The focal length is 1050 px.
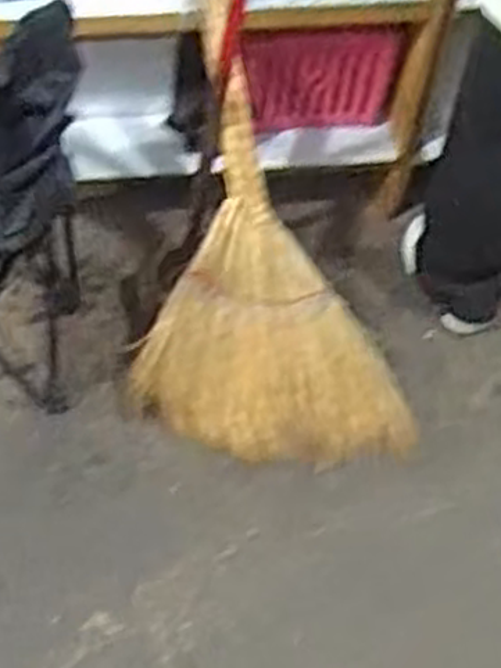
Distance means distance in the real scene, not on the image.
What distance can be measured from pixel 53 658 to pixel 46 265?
663mm

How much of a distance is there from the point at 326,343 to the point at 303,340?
4.0 cm

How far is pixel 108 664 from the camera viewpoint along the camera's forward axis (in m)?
1.488

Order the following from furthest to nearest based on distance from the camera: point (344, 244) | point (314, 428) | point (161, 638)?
point (344, 244), point (314, 428), point (161, 638)

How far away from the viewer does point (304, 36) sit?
1646 mm

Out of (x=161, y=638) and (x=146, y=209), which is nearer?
(x=161, y=638)

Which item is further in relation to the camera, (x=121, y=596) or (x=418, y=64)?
(x=418, y=64)

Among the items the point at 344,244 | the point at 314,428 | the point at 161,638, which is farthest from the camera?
the point at 344,244

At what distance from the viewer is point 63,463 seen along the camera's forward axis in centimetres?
168.2

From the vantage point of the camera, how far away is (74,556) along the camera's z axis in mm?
1612

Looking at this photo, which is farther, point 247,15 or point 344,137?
point 344,137

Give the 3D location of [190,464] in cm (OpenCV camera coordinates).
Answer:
(-9.6, 21.1, 167.7)

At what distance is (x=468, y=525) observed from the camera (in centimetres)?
164.7

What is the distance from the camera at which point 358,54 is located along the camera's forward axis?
168.9 centimetres

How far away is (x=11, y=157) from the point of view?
56.47 inches

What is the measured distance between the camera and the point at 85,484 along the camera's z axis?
5.466ft

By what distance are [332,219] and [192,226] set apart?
26.5 centimetres

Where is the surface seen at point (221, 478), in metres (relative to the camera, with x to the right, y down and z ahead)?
(-0.047, 0.233, 1.677)

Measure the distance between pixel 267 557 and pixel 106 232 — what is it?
735 mm

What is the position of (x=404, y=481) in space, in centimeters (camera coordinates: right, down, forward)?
(24.3, 23.4, 166.3)

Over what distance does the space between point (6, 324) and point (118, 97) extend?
433mm

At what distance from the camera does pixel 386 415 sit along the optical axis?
1.720 m

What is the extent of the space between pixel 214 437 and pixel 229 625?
313mm
